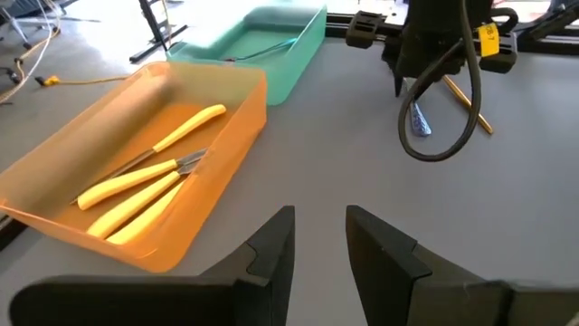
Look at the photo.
The lateral offset of the orange tray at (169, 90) from the gripper fingertips is 19.5 cm left.
The forward distance from the fingertips along the gripper's pointing direction to the orange tray is 35.2 cm.
For the arm to point straight at the orange tray, its up/down shift in the gripper's own frame is 1.3 cm up.
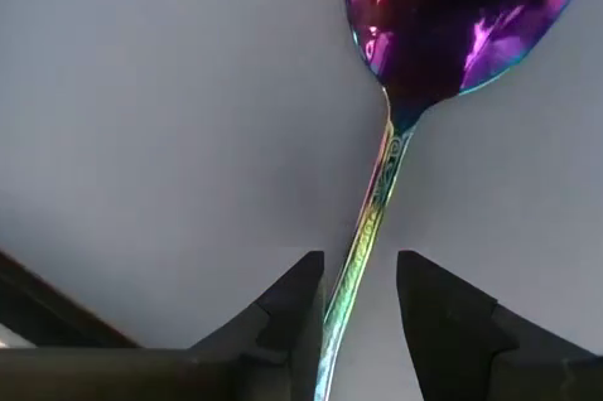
The lateral offset of the iridescent spoon from the gripper fingertips is 1.8 cm right.
For the arm to point straight at the iridescent spoon, its up/down shift in the gripper's own frame is 6.1 cm up.
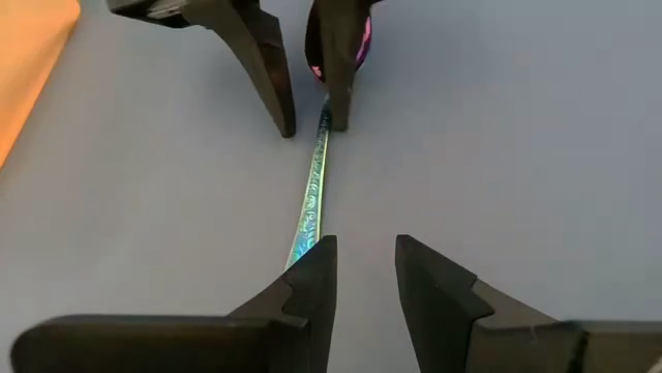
The lateral offset of the iridescent spoon at (308, 228) from the gripper fingertips is 2.3 cm left.
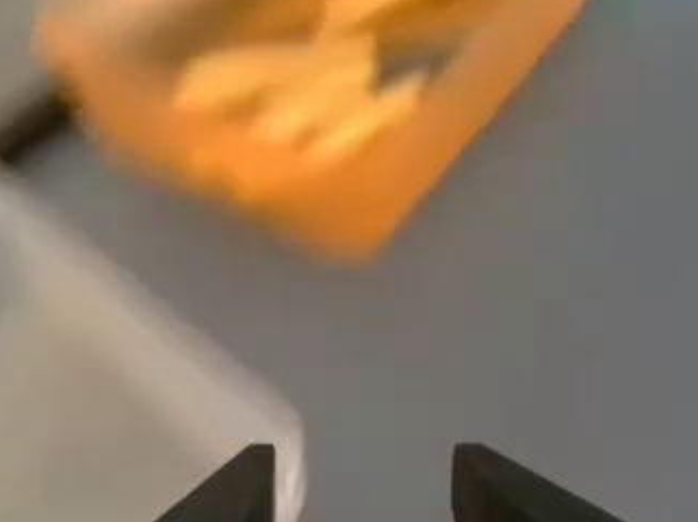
The lateral offset of the orange tray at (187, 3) from the gripper fingertips is 7.1 cm left.
